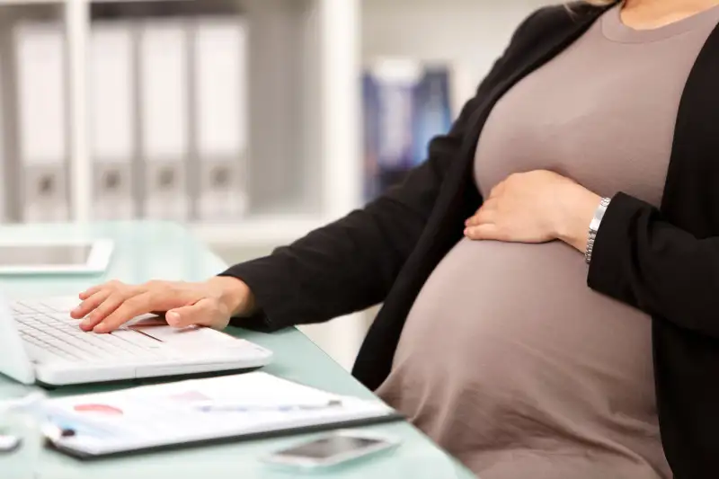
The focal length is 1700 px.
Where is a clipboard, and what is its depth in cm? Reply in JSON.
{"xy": [199, 415], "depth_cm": 130.1}
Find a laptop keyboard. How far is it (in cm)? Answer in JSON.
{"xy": [73, 341], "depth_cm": 153.3}
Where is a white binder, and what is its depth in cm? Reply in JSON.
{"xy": [221, 116], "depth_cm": 298.7}
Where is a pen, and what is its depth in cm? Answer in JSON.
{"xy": [268, 408], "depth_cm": 132.4}
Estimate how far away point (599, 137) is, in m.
1.793
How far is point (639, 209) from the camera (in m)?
1.680
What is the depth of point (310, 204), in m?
3.129
